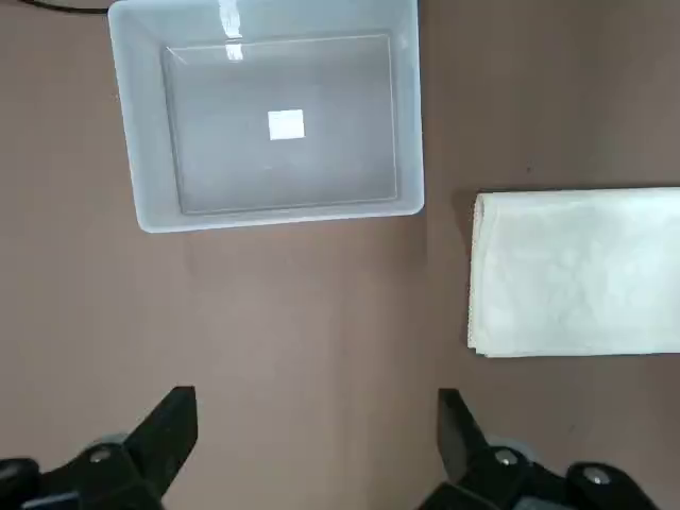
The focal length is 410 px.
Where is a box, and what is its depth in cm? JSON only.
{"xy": [266, 218], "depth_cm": 47.7}
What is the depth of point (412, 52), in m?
0.438
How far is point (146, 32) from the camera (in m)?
0.477
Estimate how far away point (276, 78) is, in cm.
53.5
